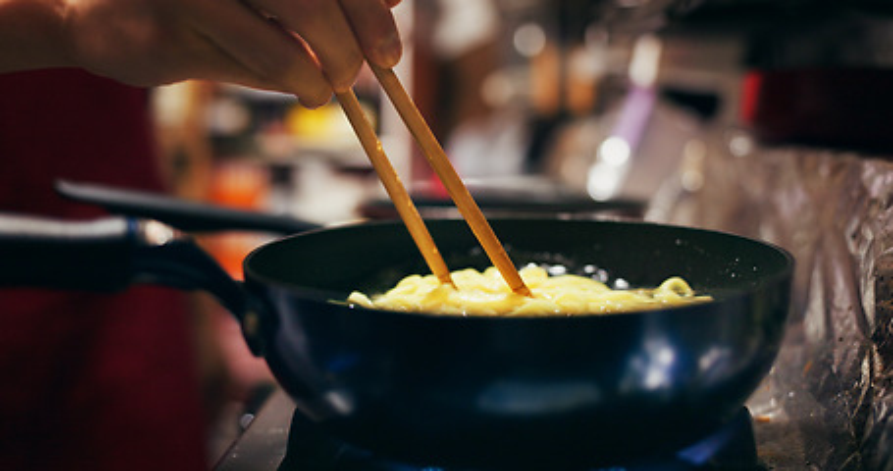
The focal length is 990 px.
(1) Of the two, the point at column 525, row 403 and the wooden chopstick @ column 450, row 177, which one is farther back?
Solution: the wooden chopstick @ column 450, row 177
(2) For this image, determine the depth of the point at column 318, row 22. In millimeters, please.
Solution: approx. 417 millimetres
(3) Estimate the camera's range to the point at column 262, row 55. In millimeters, please.
Solution: approx. 430 millimetres
(4) the camera and the point at column 83, row 26 more than 200 millimetres apart? (Y/N)
Solution: Y
(5) Checking: how far is the point at column 318, row 22 from the wooden chopstick @ column 450, row 177 (millimeters)?
Solution: approx. 106 millimetres
